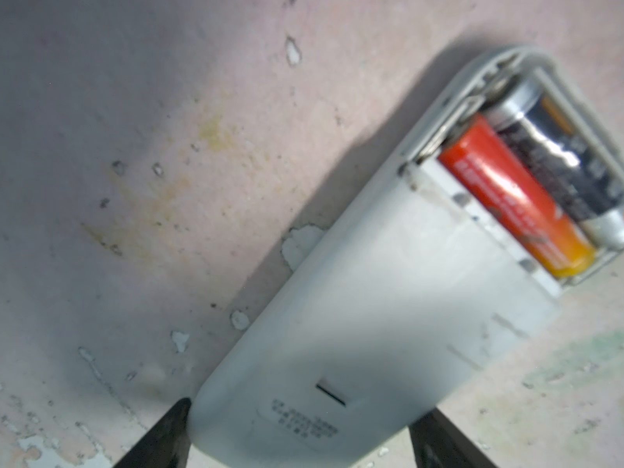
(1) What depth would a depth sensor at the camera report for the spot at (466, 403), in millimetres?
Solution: 92mm.
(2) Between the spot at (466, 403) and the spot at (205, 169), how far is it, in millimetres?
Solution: 113mm.
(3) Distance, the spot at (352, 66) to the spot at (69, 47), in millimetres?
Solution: 66mm.
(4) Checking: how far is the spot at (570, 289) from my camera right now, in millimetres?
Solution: 78mm.
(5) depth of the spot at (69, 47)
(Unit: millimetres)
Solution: 62mm.
